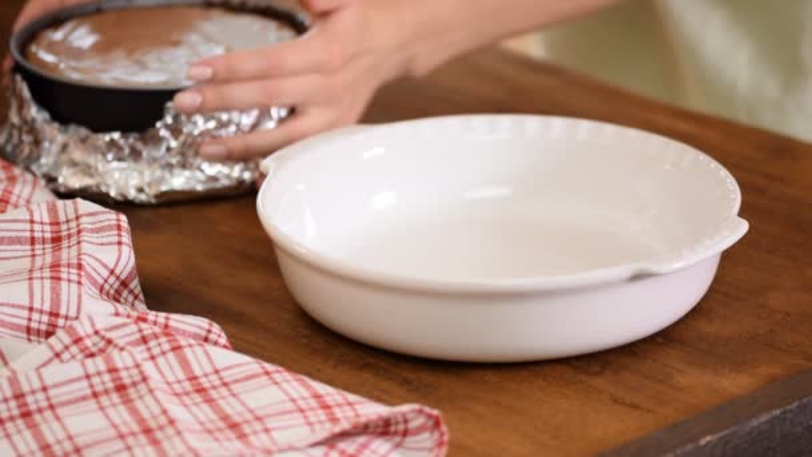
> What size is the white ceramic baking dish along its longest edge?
11.0 inches.
